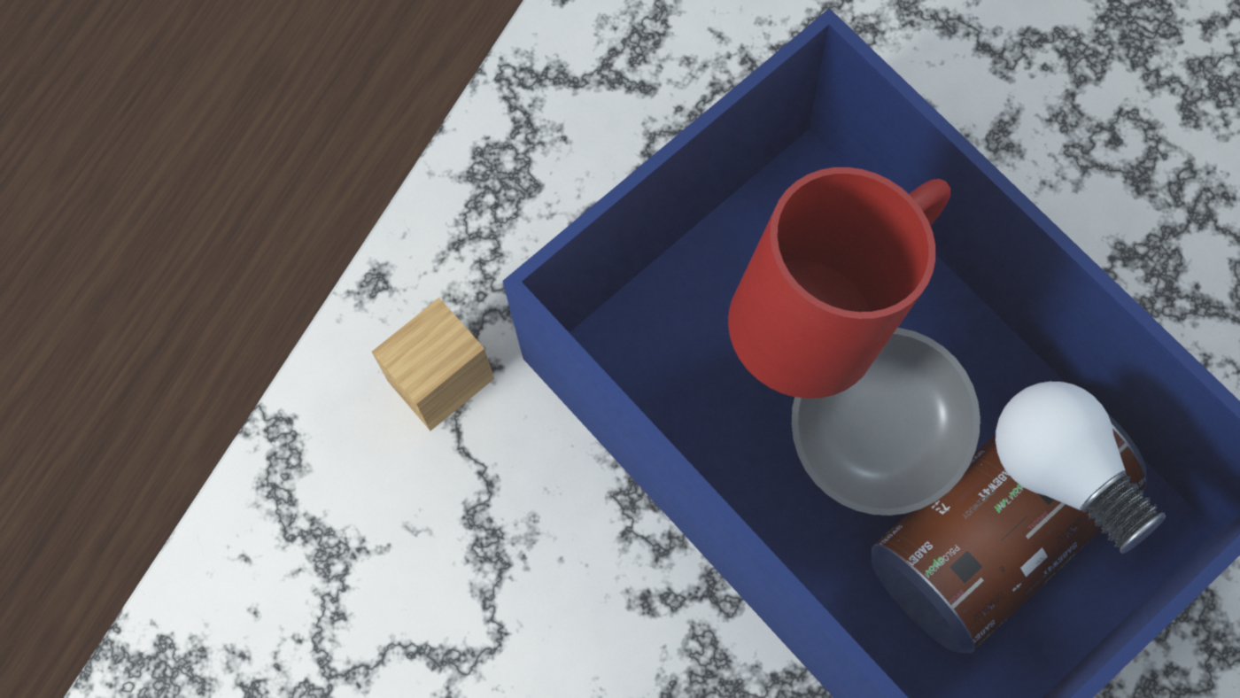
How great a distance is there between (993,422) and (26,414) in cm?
103.4

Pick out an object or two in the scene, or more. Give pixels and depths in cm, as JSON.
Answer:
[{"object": "mug", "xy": [843, 266], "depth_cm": 80.6}, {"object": "bowl", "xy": [892, 430], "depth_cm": 82.4}]

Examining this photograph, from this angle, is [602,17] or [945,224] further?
[602,17]

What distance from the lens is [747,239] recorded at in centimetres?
89.9

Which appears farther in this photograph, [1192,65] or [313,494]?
[1192,65]

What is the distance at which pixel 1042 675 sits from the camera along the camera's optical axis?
831 millimetres

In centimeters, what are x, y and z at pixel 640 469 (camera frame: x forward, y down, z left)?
(82.4, 5.7, -1.0)

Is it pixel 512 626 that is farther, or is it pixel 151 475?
pixel 151 475

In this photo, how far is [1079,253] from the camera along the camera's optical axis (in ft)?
2.523

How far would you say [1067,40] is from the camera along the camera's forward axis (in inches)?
36.69

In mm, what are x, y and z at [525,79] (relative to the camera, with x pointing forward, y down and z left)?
(933, -145, 51)

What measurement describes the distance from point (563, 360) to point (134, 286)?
952 millimetres

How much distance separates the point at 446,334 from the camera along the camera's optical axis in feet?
2.744

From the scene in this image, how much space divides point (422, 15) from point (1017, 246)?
101.7 cm

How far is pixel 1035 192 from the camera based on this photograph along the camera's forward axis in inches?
35.69

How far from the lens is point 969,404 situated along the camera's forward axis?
808 millimetres

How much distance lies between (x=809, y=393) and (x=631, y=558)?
0.444 ft

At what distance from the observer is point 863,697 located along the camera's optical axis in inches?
30.07
